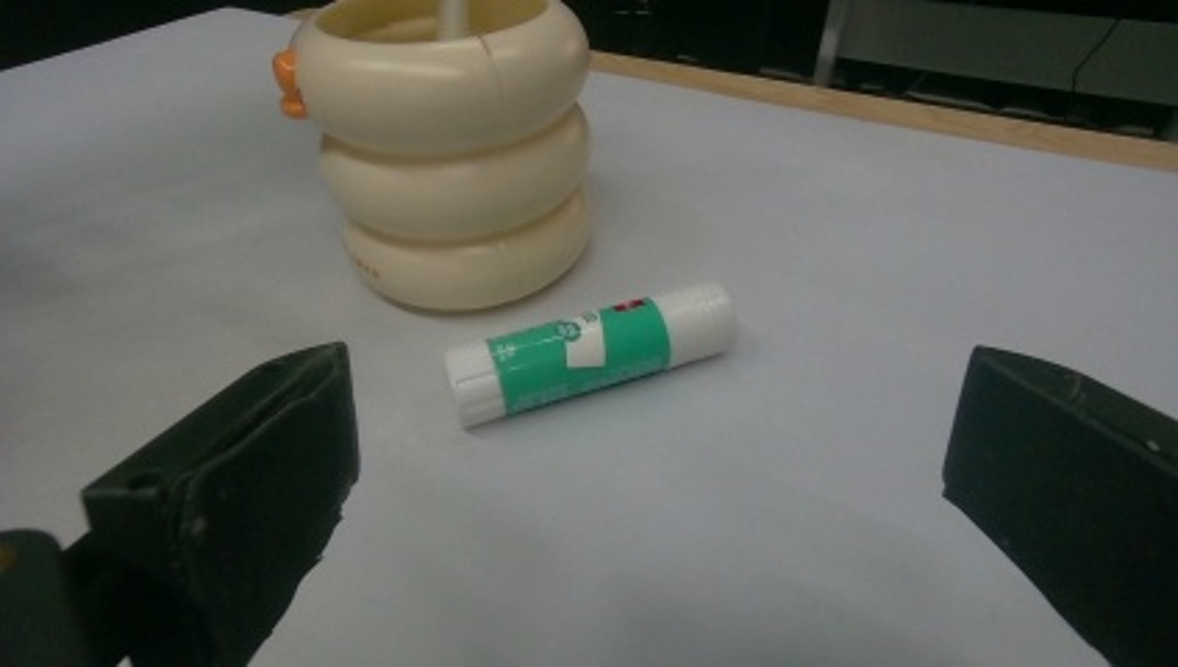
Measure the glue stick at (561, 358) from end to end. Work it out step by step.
Real span ~ 9.5 cm
Endpoints: (451, 390), (731, 310)
Span in pixels = sqrt((731 - 451)**2 + (390 - 310)**2) = 291 px
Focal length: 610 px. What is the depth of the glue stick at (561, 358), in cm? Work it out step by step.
Depth = focal length * real span / span in pixels = 610 * 9.5 / 291 = 19.9 cm
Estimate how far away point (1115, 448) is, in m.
0.062
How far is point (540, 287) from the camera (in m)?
0.236
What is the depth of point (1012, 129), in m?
0.395
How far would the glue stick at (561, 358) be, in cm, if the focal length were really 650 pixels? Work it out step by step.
Depth = focal length * real span / span in pixels = 650 * 9.5 / 291 = 21.2 cm
